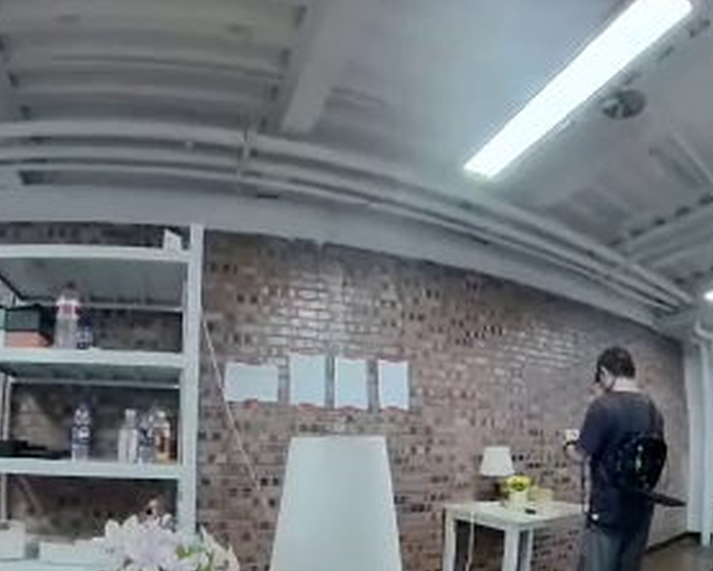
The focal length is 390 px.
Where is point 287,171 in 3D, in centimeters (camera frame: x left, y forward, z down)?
(35.0, 218.4, -62.9)

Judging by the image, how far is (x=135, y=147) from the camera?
6.126ft

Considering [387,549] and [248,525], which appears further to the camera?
[248,525]

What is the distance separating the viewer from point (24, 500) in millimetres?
1214

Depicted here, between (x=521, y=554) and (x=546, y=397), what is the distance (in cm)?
118.8

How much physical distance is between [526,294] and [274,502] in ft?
8.31

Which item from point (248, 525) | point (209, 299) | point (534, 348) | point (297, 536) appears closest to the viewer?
point (297, 536)

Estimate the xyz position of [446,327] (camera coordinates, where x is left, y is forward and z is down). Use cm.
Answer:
(-60.9, 275.0, 26.8)

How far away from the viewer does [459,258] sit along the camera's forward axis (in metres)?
3.02

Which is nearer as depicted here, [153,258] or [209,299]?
[153,258]

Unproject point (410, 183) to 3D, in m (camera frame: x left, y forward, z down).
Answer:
(-0.311, 2.381, -0.574)

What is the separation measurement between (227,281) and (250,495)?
1.21m

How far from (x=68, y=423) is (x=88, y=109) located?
1.82 m

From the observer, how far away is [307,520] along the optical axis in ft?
1.15

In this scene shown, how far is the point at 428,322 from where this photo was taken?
2.69 meters

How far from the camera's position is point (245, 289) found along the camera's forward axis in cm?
219.9

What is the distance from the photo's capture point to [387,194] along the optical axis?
2.44 metres

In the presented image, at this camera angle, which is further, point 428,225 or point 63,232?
point 428,225

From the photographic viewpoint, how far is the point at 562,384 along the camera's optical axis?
3.16m

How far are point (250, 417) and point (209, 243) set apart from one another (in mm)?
1048

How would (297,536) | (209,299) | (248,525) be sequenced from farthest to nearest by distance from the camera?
(209,299) → (248,525) → (297,536)

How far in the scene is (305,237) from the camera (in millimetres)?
2506

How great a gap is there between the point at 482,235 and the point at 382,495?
2.73 meters
